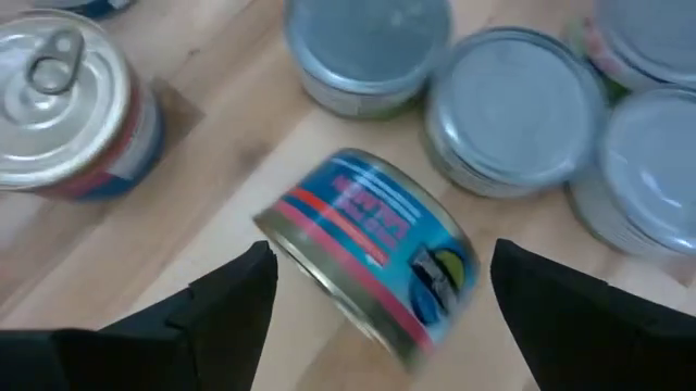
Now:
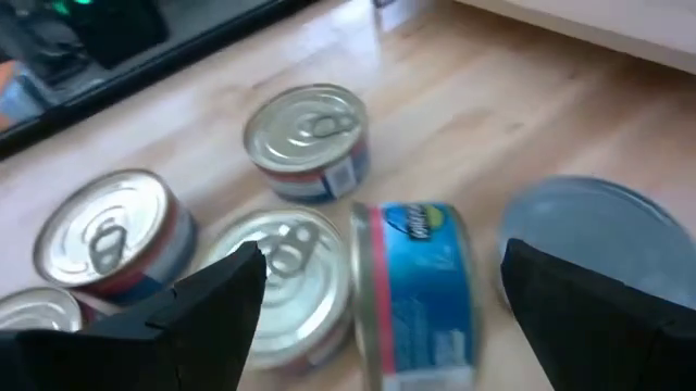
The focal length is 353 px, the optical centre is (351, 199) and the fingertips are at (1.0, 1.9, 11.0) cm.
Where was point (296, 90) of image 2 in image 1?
out of view
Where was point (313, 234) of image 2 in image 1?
[76, 41]
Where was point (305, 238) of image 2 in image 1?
[67, 48]
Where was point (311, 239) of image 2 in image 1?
[74, 47]
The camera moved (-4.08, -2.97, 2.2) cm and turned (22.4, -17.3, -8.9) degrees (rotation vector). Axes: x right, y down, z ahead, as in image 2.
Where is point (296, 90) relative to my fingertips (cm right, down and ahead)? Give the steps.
Same point in image 1: out of view, so can't triangulate
Depth by eye: about 26.0 cm
Right of the camera = (x - centre x) * depth / focal length = (296 - 351) * 26.0 / 353 = -4.1 cm
Down from the camera = (y - centre y) * depth / focal length = (90 - 199) * 26.0 / 353 = -8.0 cm
From the fingertips = (right, down, depth) - fingertips = (-4.1, -8.0, 26.0) - (1.0, 1.9, 11.0) = (-5.1, -9.9, 15.0) cm
If I closed now, would that point be between the fingertips? no
